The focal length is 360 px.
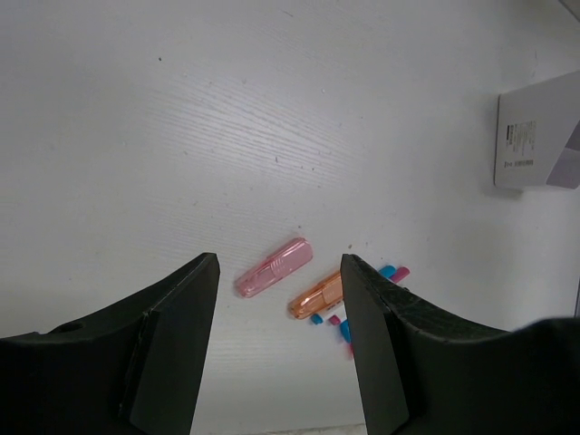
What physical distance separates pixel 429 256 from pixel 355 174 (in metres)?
0.161

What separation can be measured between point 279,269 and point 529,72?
0.533 meters

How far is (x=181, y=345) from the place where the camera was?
0.101 metres

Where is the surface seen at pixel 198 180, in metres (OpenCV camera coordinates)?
(-0.084, -0.037, 0.317)

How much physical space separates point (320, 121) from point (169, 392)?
32.8 cm

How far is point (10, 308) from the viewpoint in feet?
0.838

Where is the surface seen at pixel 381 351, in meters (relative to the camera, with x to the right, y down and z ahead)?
(0.021, 0.030, 0.083)

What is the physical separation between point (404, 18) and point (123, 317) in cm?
47.4

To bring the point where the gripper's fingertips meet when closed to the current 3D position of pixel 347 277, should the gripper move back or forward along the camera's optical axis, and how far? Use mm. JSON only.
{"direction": "back", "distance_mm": 18}

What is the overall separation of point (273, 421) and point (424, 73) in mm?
447

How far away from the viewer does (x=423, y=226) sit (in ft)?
1.508

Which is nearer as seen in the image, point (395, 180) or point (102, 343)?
point (102, 343)

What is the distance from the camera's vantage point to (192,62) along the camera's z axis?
31.0 centimetres

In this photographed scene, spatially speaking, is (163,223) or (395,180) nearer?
(163,223)

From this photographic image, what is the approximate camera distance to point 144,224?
11.70 inches

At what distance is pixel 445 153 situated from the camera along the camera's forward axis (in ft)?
1.555

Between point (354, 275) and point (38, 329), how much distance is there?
0.869 feet

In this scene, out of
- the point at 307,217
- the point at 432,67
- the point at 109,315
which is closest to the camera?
the point at 109,315

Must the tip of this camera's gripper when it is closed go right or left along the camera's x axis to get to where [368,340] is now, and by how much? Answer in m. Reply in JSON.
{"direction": "right", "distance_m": 0.027}

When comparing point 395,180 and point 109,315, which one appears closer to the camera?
point 109,315

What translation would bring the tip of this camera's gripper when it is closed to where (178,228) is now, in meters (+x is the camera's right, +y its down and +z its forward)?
(-0.094, -0.011, 0.161)

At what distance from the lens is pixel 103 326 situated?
0.074m

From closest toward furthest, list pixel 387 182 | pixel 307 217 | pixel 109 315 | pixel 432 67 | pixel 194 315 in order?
1. pixel 109 315
2. pixel 194 315
3. pixel 307 217
4. pixel 387 182
5. pixel 432 67

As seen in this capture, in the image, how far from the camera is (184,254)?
314 mm

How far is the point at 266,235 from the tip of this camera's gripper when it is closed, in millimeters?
204

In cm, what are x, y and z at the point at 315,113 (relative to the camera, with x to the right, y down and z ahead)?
(2.5, -11.5, 37.3)

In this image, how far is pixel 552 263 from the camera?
2.054ft
